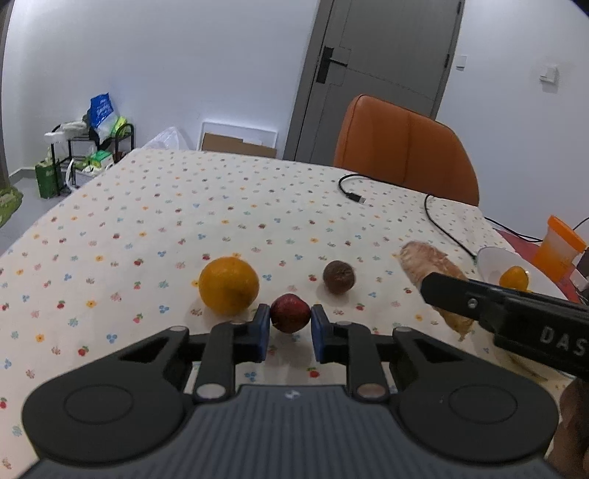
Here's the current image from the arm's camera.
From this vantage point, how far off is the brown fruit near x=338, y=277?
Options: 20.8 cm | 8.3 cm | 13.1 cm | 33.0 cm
20.8 cm
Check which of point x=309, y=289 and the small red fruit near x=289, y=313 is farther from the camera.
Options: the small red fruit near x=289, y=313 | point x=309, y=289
point x=309, y=289
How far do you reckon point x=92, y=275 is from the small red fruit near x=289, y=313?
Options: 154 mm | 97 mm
154 mm
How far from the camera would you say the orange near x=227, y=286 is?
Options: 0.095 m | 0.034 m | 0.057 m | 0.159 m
0.159 m
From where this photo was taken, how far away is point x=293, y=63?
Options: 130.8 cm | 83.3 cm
130.8 cm
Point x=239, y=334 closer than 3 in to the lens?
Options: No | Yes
No
